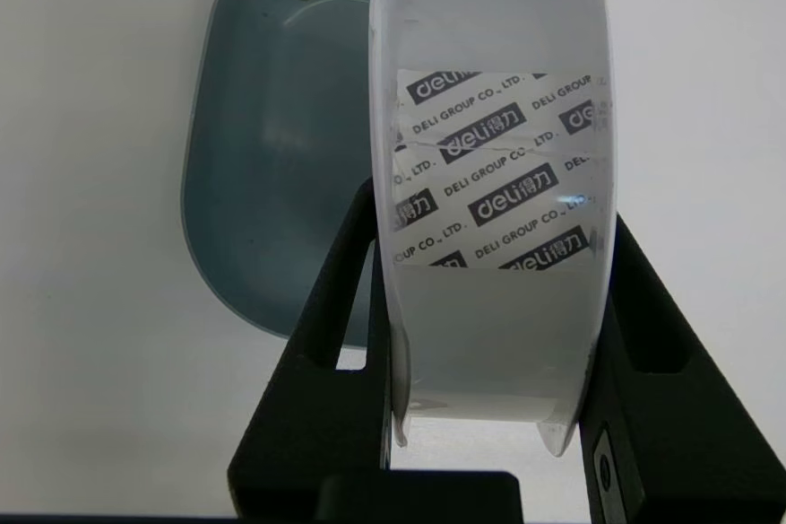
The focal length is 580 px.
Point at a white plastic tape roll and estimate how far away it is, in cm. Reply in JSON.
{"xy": [495, 158], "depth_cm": 8.0}
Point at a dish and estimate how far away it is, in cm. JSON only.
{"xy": [266, 158], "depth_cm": 19.8}
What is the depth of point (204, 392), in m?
0.200
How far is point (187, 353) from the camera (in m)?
0.198
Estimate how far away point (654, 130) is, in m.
0.241
